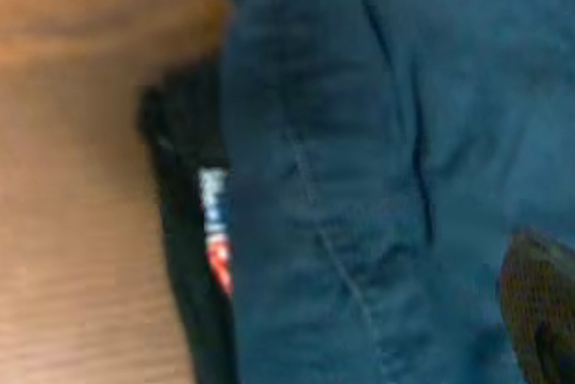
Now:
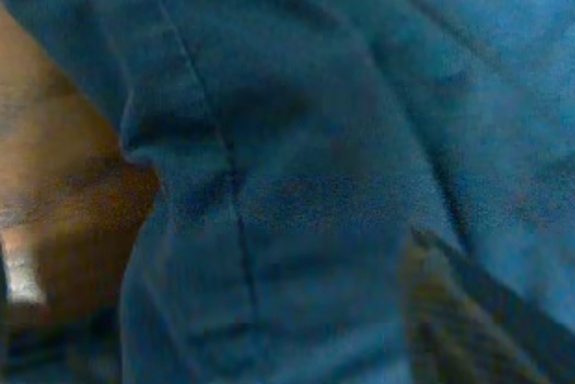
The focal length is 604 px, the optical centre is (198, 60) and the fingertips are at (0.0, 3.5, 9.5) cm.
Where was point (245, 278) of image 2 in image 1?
[274, 78]
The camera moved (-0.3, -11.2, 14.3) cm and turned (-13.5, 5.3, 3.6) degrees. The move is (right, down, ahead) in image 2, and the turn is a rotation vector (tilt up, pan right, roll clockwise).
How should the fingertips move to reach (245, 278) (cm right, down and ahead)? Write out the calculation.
Same point in image 1: (274, 78)
Lens distortion: small
Corrected for the turn = (274, 78) rotated by (13.5, -5.3, -3.6) degrees = (215, -69)
Disparity in y = -69 − 278 = -347 px
Pixels from centre = -69 − 60 = -129 px
Depth = (focal length × move down − pixels from centre × move ahead) / disparity = (604 × (-11.2) − (-129) × 14.3) / (-347) = (-6764.8 − (-1844.7)) / (-347) = -4920.1 / (-347) = 14.2 cm
Right of the camera = (x − centre x) × depth / focal length = (245 − 198) × 14.2 / 604 = 1.1 cm
Down from the camera = (y − centre y) × depth / focal length = (278 − 60) × 14.2 / 604 = 5.1 cm
From the fingertips = (right, down, depth) − fingertips = (1.1, 5.1, 14.2) − (0.0, 3.5, 9.5) = (1.1, 1.6, 4.7) cm
Between the fingers? no
